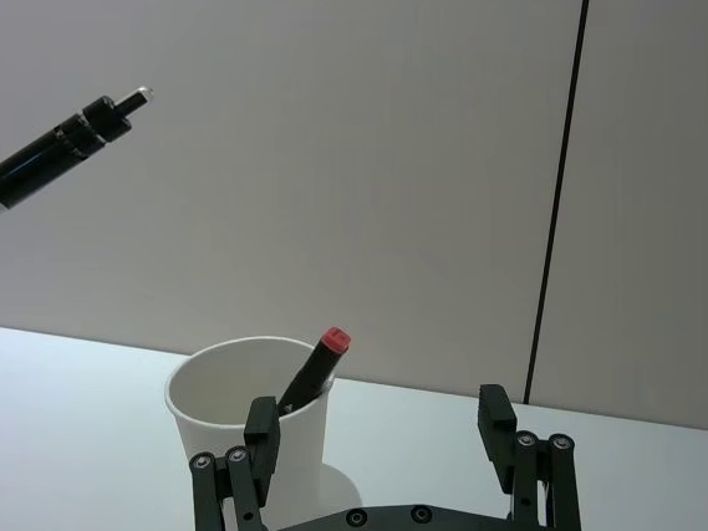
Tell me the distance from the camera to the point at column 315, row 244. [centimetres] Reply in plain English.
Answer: About 43 centimeters.
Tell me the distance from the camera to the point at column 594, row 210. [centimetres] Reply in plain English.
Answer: About 36 centimeters.
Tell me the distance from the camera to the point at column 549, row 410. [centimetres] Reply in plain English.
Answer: About 42 centimeters.
